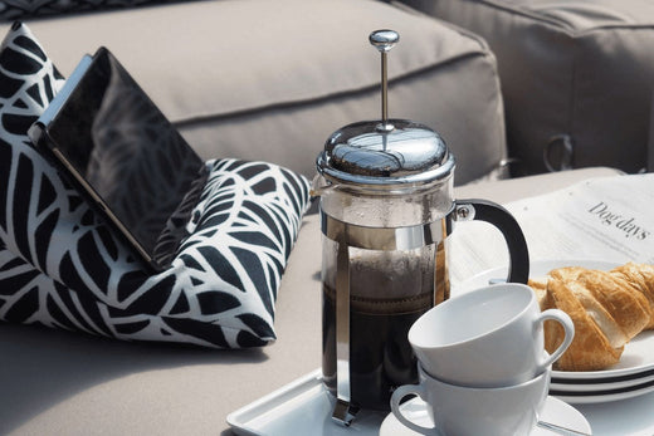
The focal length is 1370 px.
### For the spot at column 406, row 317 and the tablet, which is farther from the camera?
the tablet

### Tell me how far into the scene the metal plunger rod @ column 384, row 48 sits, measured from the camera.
~1047 mm

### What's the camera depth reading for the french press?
~1021 mm

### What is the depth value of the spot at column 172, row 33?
~1777 mm

